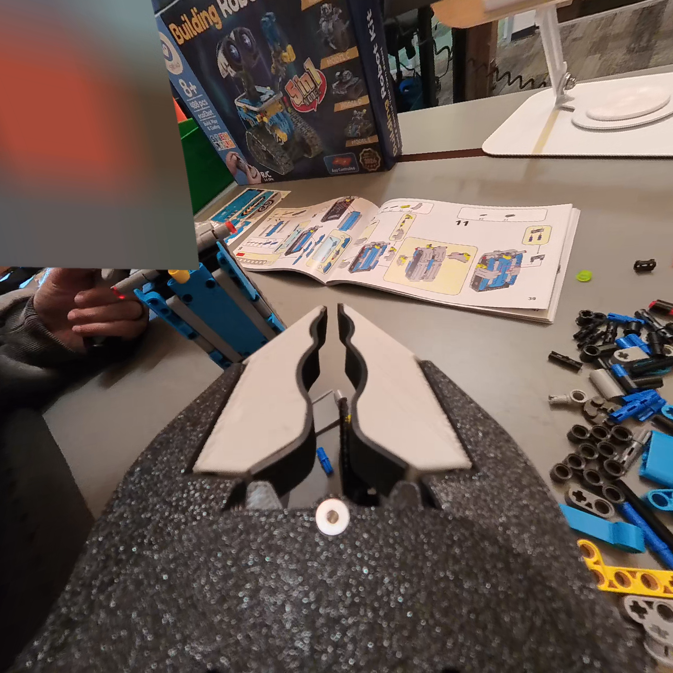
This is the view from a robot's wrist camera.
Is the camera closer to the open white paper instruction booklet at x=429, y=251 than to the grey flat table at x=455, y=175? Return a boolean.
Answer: true
